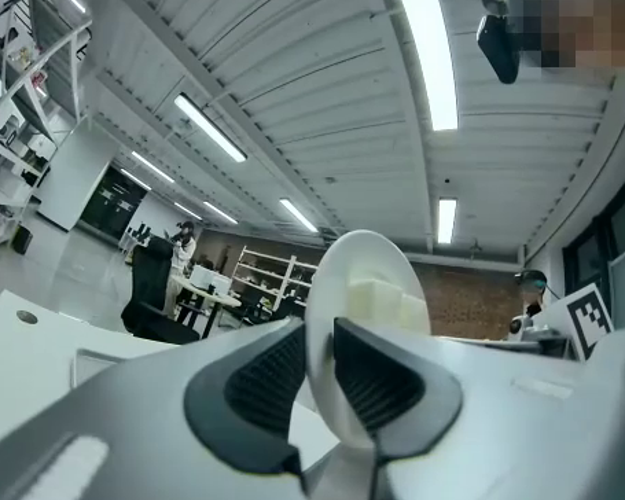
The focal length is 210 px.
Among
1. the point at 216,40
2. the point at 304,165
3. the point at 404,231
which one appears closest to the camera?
the point at 216,40

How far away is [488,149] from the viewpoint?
1357mm

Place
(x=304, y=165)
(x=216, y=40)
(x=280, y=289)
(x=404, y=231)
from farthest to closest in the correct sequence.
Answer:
1. (x=280, y=289)
2. (x=404, y=231)
3. (x=304, y=165)
4. (x=216, y=40)

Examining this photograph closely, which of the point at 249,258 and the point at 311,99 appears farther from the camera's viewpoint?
the point at 249,258

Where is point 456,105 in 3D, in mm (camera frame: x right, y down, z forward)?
(879, -858, 906)

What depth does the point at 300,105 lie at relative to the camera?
1696 mm

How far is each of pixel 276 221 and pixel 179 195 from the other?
8.302ft

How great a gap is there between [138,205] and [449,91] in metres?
5.909

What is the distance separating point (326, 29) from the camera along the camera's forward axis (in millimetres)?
955

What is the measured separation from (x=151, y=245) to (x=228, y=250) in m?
3.657

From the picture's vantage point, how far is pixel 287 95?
5.323ft

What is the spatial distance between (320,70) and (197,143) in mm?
2583

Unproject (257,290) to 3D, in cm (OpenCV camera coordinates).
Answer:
(-117.6, 88.3, 441.2)

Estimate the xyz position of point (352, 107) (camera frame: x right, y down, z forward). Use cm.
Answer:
(34.7, -124.6, 154.3)

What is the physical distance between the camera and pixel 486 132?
4.016ft

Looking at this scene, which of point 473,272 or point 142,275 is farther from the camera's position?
point 473,272

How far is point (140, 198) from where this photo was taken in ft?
13.360

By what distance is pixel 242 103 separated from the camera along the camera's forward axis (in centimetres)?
186.6

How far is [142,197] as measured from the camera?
4.097 m

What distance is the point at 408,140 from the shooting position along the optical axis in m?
1.662

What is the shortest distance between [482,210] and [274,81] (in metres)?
2.825

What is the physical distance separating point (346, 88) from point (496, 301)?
3838mm
